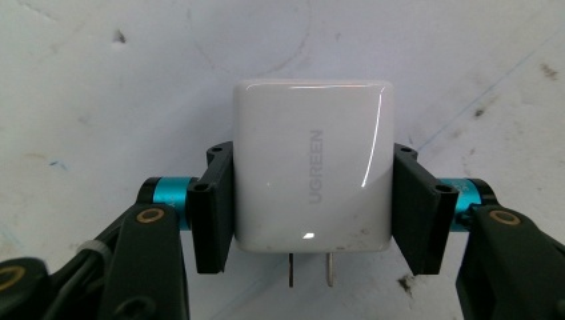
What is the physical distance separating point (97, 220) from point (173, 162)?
0.133 ft

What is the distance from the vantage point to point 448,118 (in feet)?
0.382

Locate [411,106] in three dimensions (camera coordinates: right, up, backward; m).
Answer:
(0.052, 0.022, -0.117)

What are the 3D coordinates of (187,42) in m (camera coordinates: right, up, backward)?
(-0.039, 0.048, -0.117)

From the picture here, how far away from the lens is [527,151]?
11.6 cm

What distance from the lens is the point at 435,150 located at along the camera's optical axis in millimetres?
117

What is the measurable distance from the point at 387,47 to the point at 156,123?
0.099m

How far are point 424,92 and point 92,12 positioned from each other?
13.9cm

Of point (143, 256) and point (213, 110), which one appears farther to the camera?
point (213, 110)

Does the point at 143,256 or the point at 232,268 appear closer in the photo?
the point at 143,256

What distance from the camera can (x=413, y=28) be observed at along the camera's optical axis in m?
0.116

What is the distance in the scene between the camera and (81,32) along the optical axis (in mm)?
118

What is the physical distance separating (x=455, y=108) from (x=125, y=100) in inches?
5.28

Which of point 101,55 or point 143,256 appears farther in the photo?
point 101,55

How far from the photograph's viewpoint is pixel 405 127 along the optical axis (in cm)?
11.7

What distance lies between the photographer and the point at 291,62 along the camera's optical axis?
117 millimetres

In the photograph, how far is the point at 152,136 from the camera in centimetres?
11.8
